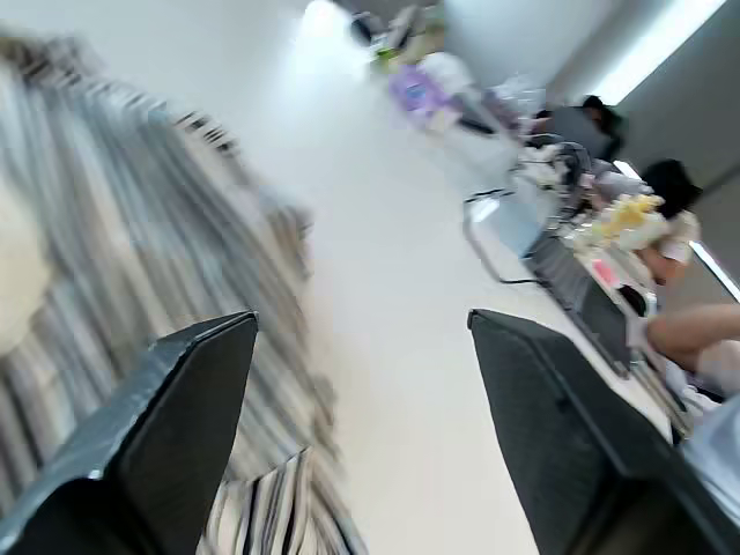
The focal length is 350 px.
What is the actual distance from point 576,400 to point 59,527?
0.079 meters

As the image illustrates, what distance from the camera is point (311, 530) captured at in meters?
0.170

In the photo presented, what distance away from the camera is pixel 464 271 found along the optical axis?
17.72 inches

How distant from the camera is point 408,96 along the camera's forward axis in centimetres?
72.2

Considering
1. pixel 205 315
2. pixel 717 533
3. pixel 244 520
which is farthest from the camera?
pixel 205 315

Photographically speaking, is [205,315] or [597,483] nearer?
[597,483]

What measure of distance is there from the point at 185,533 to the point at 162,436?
22mm

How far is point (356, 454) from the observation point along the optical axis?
21.2 centimetres

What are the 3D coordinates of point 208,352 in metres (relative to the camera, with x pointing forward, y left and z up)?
(0.074, 0.034, -0.011)

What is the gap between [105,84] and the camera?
27.7 cm

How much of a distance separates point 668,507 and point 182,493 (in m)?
0.076

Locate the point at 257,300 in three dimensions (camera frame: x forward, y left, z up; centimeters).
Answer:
(23.3, 7.4, 0.0)

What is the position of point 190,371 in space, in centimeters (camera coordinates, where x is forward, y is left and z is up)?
(6.7, 3.4, -1.4)

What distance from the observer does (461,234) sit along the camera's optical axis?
0.522 meters

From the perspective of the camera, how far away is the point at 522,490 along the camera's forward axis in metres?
0.074

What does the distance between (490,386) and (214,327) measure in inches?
2.77

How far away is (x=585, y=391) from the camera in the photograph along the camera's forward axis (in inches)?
2.37

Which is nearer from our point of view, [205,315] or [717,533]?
[717,533]

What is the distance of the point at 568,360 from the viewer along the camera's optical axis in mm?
66

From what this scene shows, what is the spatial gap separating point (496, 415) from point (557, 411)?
2.8cm

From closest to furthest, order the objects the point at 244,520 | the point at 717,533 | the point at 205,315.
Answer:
the point at 717,533 → the point at 244,520 → the point at 205,315

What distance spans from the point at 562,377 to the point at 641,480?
0.019 metres
